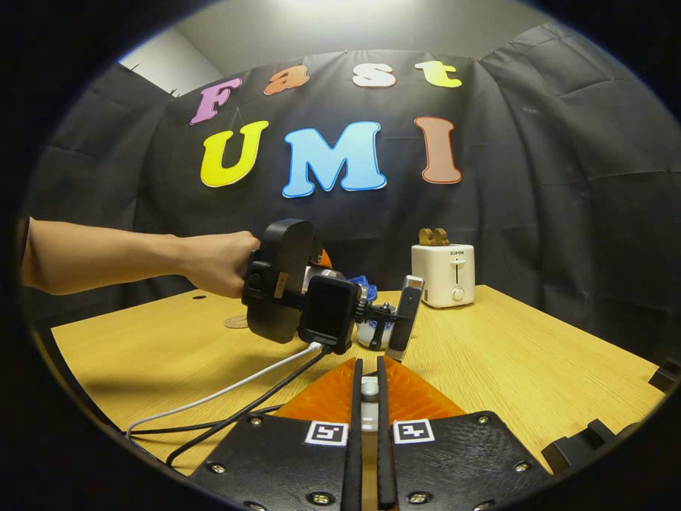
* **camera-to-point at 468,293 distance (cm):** 49
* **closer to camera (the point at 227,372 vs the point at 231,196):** point at 227,372
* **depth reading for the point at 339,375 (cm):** 11
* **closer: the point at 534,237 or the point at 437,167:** point at 534,237
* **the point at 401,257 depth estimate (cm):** 75
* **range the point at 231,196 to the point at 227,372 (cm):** 72
